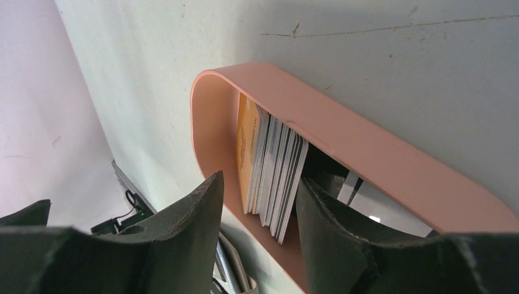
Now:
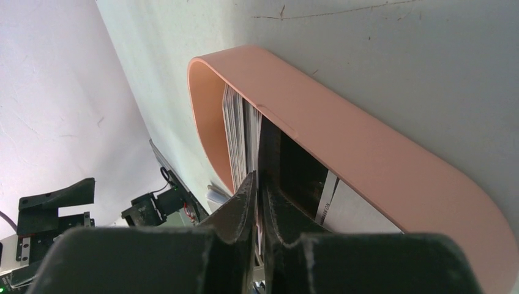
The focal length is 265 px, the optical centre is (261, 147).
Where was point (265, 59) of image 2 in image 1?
[277, 74]
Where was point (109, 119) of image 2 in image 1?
[66, 138]
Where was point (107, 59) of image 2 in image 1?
[68, 74]
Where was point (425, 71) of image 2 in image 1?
[446, 86]
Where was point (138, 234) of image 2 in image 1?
on the gripper
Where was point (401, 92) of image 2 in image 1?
[420, 106]
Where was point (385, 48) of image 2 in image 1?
[406, 66]
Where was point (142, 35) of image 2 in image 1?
[118, 50]
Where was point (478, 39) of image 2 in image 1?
[501, 58]
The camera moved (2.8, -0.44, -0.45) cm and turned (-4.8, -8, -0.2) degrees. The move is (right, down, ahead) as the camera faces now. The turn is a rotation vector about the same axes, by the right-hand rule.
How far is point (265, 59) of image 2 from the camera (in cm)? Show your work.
In image 1: (277, 74)
Lens distortion: small
With the camera's turn undone = (277, 74) rotated by (4.8, 8, 0.2) degrees = (316, 48)
Disparity in x = 316 - 265 = 51 px
Pixels from centre = 316 - 261 = 55 px
Depth = (focal length * move right - pixels from centre * move ahead) / disparity = (265 * 2.8 - 55 * (-0.45)) / 51 = (742 - (-24.75)) / 51 = 766.75 / 51 = 15.0 cm
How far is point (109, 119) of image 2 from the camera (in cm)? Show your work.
In image 1: (66, 138)
Lens distortion: small
With the camera's turn undone = (66, 138) rotated by (4.8, 8, 0.2) degrees = (117, 117)
Disparity in x = 117 - 109 = 8 px, too small to triangulate
Estimated depth ~ 83.2 cm
